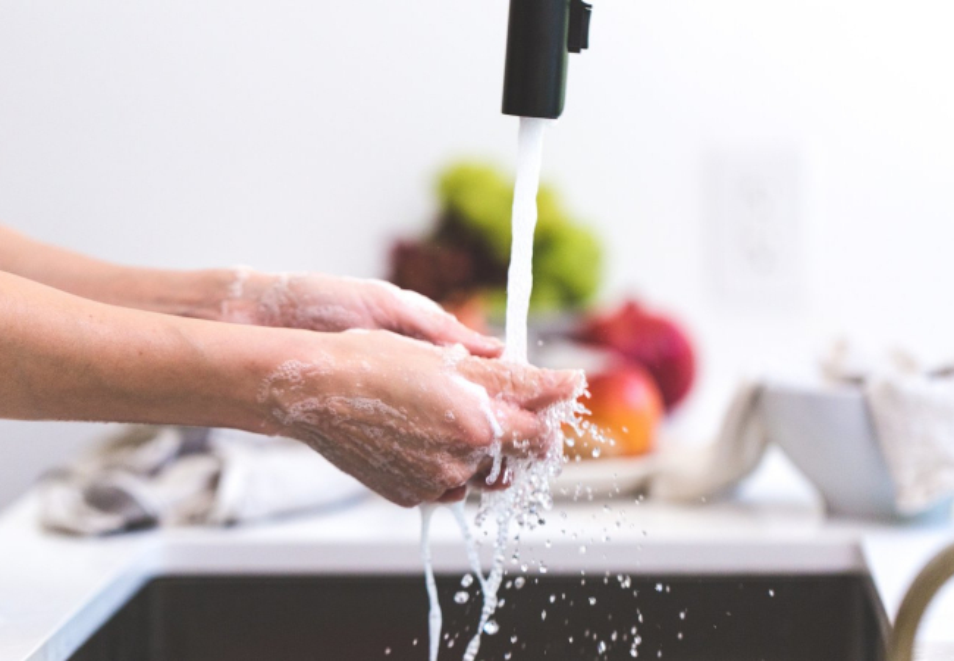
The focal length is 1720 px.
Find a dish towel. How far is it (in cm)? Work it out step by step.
Position in the image: (190, 482)
Edge pixels: (40, 491), (357, 482)
Apparent size = √((357 − 40)² + (491 − 482)²) = 317 px
Real size ≈ 21.0 cm
Distance = focal length × real size / apparent size = 1720 × 21.0 / 317 = 113.9 cm
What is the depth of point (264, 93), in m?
1.431
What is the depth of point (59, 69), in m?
1.417
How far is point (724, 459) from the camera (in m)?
1.165
